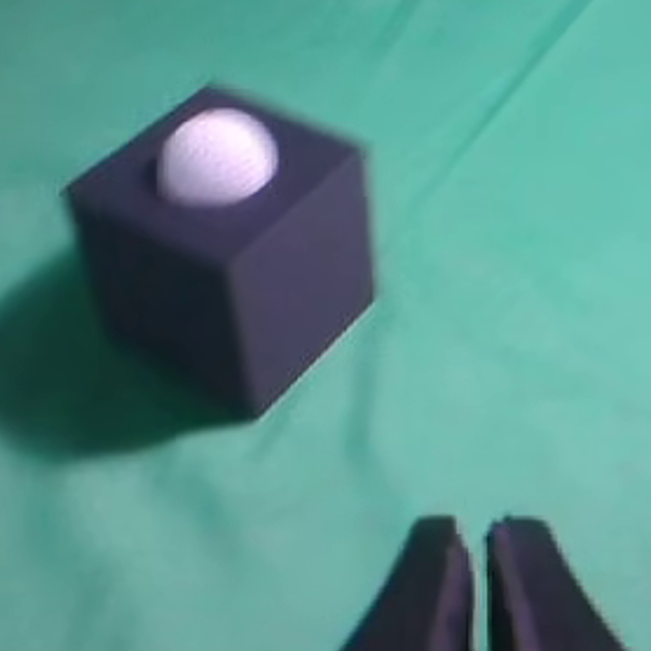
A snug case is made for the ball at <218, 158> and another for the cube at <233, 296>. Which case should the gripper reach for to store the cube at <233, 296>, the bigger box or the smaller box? the bigger box
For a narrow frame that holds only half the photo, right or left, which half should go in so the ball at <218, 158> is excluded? right
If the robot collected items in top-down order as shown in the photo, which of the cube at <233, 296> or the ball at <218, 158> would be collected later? the cube
